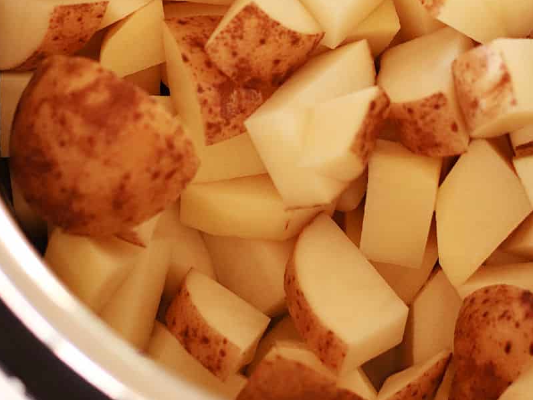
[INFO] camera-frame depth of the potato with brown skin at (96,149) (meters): 0.356
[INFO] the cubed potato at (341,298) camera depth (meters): 0.386
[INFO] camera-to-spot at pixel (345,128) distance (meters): 0.386
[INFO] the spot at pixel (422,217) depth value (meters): 0.403
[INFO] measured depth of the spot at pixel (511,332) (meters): 0.372
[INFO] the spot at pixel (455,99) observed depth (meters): 0.396
